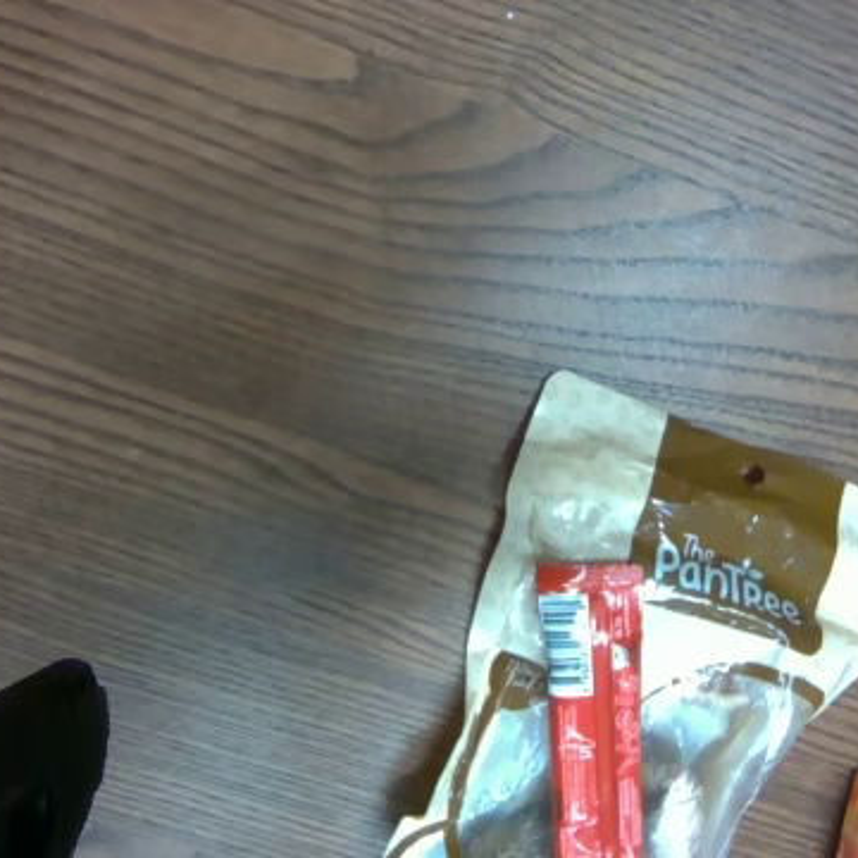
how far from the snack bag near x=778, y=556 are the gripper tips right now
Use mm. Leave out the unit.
186

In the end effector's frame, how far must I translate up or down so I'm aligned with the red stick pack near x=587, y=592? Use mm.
down 80

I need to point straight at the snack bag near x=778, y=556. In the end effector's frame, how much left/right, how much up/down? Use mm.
right 92 / down 78

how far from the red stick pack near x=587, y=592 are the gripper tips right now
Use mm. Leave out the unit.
152

